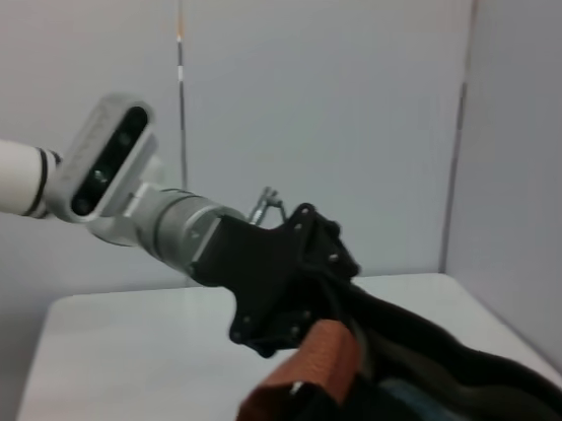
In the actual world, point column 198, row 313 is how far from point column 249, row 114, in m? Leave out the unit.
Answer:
0.276
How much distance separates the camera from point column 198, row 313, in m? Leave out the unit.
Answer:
0.809
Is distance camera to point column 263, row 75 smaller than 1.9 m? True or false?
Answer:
True
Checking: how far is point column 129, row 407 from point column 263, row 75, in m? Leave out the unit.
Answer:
0.443
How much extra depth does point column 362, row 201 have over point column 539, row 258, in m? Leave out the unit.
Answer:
0.167
